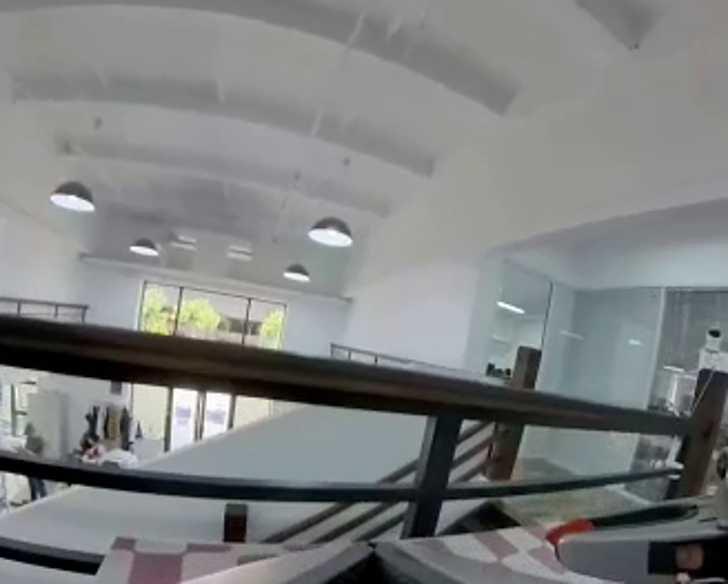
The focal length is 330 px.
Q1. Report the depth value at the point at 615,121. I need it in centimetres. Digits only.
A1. 213.6

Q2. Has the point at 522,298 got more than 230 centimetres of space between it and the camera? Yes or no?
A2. Yes.

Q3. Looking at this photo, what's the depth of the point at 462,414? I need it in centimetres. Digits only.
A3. 58.1

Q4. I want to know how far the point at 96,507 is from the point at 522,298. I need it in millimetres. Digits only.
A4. 4834

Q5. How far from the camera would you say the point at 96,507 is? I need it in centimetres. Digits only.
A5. 146.4

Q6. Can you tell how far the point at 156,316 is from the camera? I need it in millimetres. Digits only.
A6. 5819

